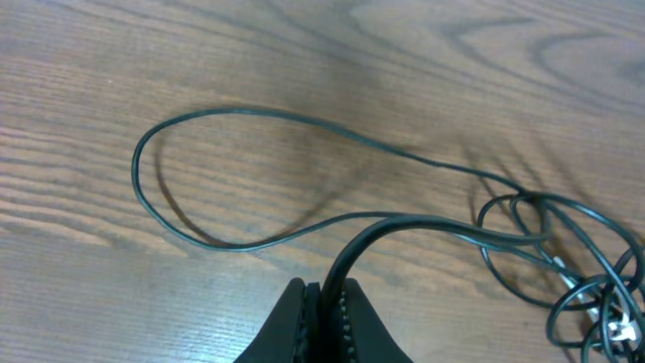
Input: Depth of the point at 621,108 minus depth of the point at 79,59? No need to be exact.
Output: 2 inches
Input: Can you tell how far the point at 69,76 is from the camera? No need to be exact.
Output: 11 inches
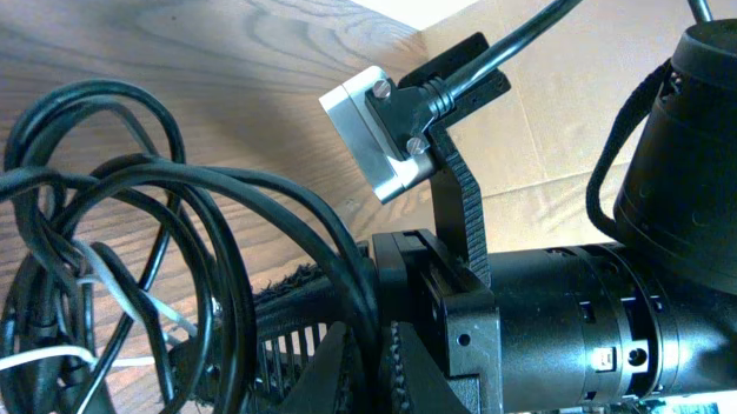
Input: Can you tell how far the point at 689,133 is from the camera? No need to be exact.
Output: 4 inches
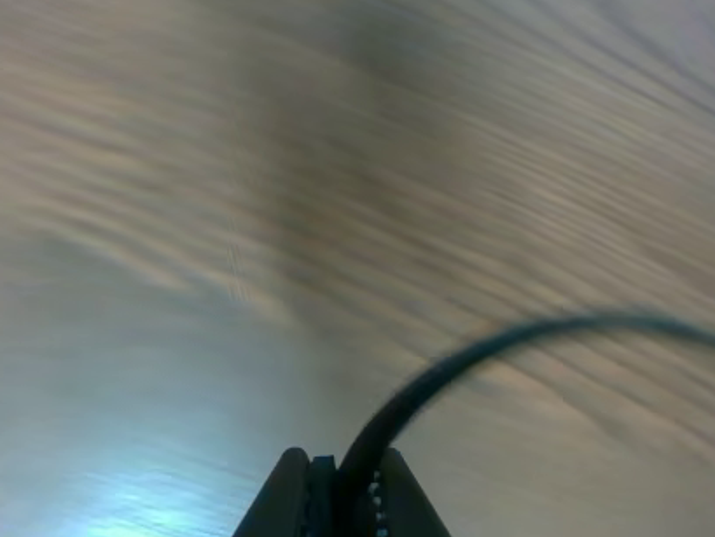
Input: Can you tell how far the point at 42,72 is from the camera? No need to be exact.
Output: 11 inches
